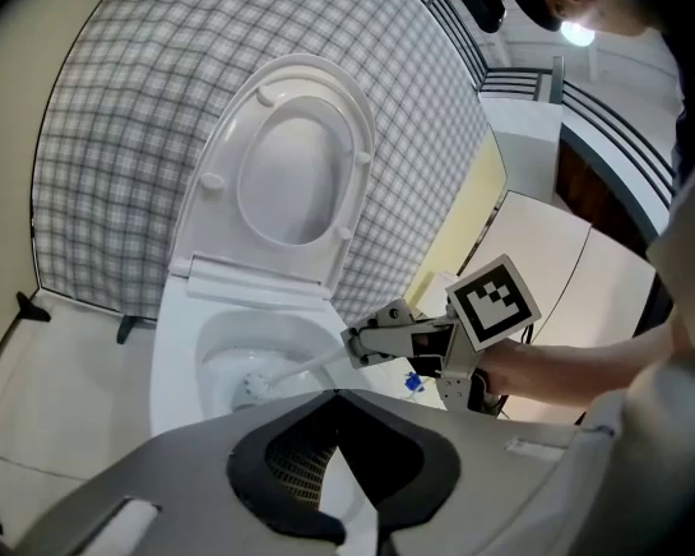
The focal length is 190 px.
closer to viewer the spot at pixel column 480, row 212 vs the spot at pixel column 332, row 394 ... The spot at pixel column 332, row 394
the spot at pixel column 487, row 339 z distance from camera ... 14.4 centimetres
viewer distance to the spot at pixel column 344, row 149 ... 41.8 centimetres
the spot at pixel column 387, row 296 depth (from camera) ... 123.8 centimetres
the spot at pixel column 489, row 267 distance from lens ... 15.5 centimetres
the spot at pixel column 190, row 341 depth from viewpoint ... 19.7 centimetres
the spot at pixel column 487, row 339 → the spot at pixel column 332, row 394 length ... 13.8 centimetres
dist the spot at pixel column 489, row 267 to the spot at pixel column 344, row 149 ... 41.5 centimetres
